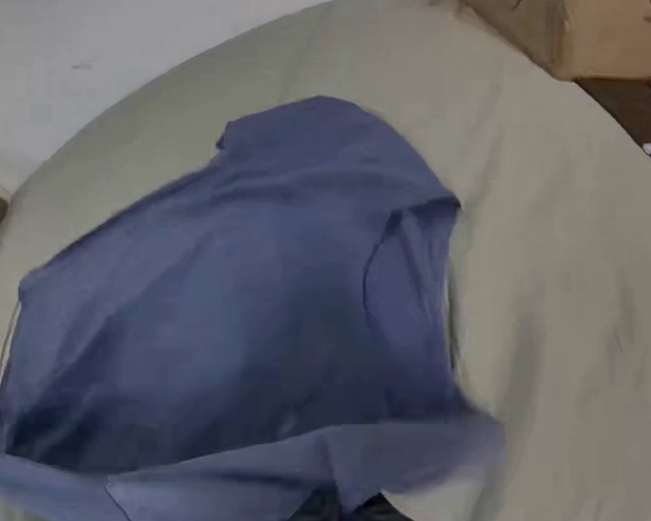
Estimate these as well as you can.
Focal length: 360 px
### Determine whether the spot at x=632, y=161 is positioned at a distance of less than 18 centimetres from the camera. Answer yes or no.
No

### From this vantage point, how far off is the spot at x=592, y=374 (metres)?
Approx. 0.19 metres

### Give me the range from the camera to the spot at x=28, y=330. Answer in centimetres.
Approx. 44 centimetres

